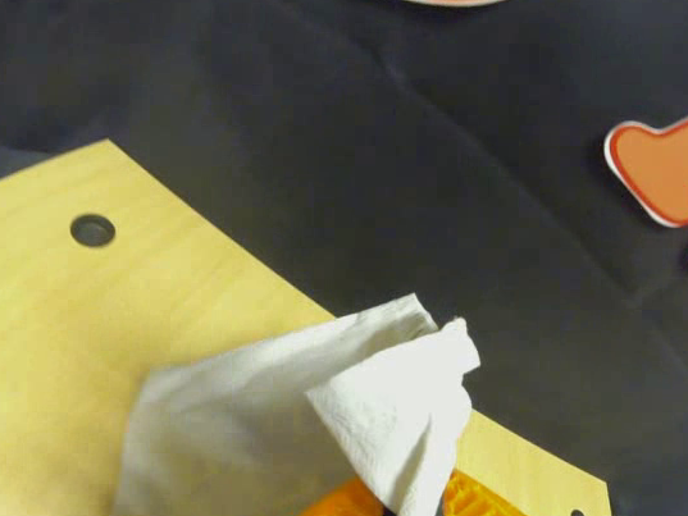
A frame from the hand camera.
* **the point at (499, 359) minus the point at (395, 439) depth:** 37cm
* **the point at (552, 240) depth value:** 36cm
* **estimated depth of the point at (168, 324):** 42cm
